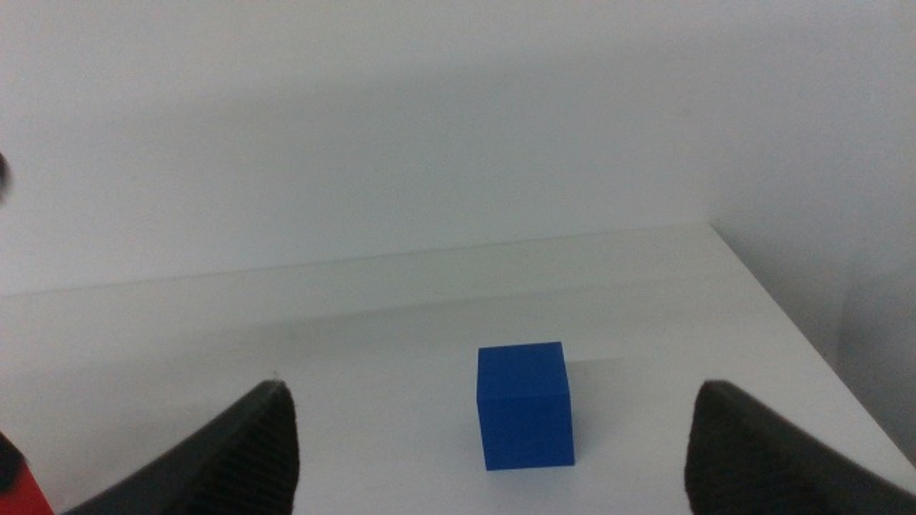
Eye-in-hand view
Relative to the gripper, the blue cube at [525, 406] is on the right.
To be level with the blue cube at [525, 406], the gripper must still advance 0.192 meters.
